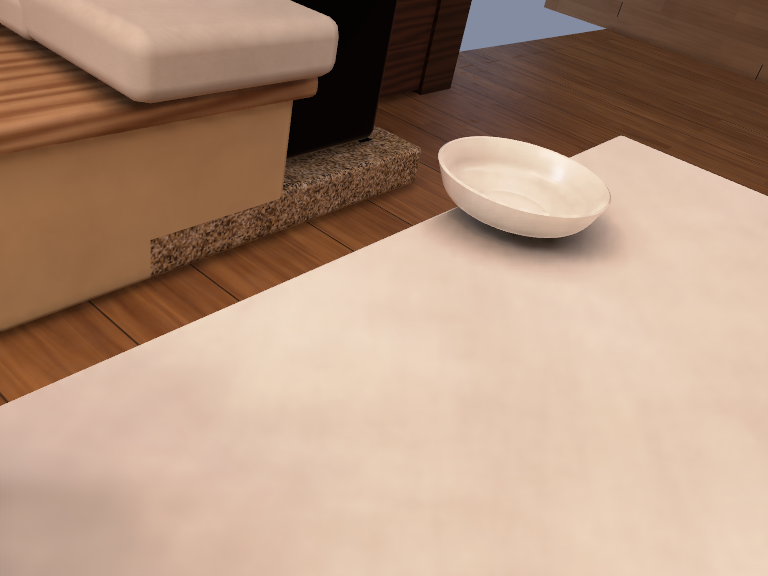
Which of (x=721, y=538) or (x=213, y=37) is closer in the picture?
(x=721, y=538)

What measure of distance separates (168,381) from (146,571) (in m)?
0.110

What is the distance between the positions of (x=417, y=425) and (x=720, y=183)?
57.5 cm

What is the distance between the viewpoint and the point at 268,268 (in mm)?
1824

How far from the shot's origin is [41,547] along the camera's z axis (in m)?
0.272

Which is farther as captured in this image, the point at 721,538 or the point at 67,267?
the point at 67,267

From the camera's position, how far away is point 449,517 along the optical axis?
322mm

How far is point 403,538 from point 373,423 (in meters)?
0.070

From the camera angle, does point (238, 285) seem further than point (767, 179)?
No

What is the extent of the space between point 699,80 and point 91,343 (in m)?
4.492

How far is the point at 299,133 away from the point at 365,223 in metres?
0.337

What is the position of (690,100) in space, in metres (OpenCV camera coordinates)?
(1.859, -1.137, 4.158)

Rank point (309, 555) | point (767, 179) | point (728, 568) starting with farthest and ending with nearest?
point (767, 179) → point (728, 568) → point (309, 555)

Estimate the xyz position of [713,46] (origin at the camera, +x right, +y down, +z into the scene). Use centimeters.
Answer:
(246.6, -180.8, 513.0)

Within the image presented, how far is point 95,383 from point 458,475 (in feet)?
0.623

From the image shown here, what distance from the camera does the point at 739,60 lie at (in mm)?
5052

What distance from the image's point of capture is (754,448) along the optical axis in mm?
404

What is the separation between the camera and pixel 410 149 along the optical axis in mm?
2323

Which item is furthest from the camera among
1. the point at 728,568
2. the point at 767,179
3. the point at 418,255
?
the point at 767,179

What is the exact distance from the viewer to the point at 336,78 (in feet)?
6.626

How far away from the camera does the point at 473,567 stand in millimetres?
302

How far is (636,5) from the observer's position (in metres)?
5.379

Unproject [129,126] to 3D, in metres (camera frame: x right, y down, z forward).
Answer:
(-0.506, -0.321, 1.362)
